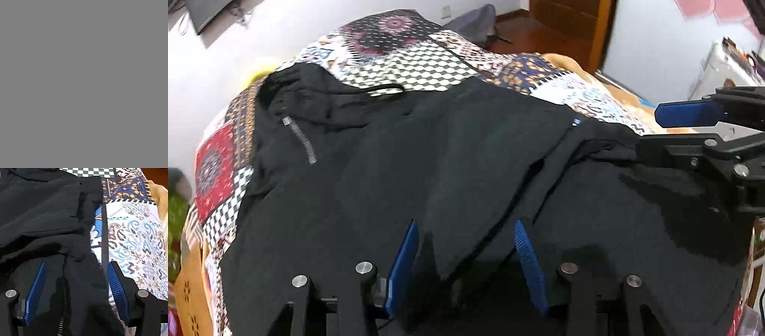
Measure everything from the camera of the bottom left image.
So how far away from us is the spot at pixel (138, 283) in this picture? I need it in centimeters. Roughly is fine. 15 centimeters
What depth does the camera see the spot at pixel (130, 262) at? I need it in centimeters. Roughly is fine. 17 centimeters
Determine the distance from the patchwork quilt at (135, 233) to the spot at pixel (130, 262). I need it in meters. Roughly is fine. 0.05 meters
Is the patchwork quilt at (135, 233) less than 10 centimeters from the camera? no
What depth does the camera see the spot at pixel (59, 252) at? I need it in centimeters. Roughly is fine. 18 centimeters
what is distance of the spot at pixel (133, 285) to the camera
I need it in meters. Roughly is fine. 0.09 meters
